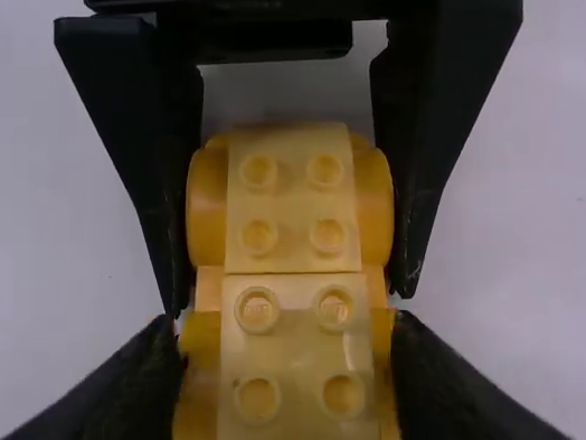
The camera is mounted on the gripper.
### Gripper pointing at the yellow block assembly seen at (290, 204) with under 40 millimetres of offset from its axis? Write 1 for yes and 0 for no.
1

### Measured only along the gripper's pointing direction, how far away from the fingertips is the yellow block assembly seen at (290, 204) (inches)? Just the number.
0.7

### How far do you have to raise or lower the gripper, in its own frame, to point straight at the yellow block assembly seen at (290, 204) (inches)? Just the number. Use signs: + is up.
0.9

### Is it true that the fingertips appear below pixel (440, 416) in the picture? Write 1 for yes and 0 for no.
0

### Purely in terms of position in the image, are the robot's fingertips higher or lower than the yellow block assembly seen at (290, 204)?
lower

